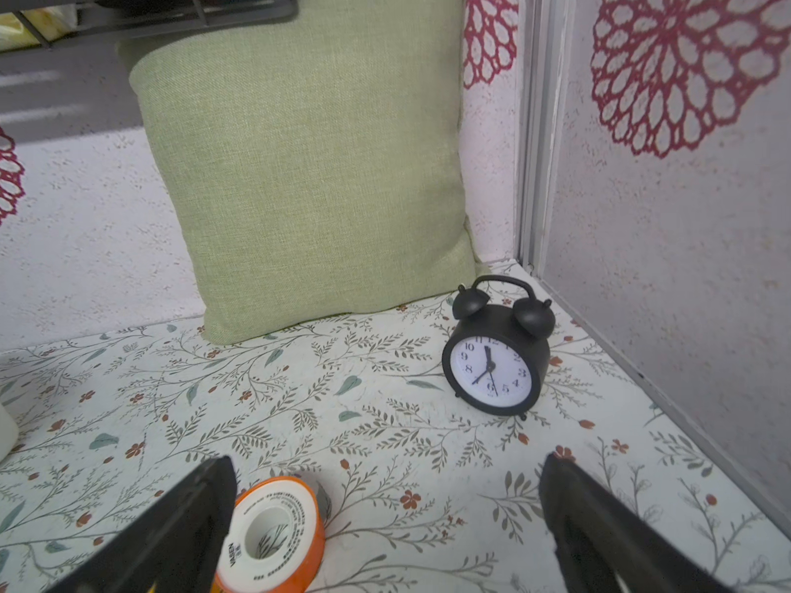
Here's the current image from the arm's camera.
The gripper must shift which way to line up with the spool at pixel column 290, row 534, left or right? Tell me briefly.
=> Left, I think.
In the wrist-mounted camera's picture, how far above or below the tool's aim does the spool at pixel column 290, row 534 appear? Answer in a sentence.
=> Offset is 15.5 cm down.
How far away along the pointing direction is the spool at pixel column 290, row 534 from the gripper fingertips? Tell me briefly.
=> Estimated 7.1 cm.
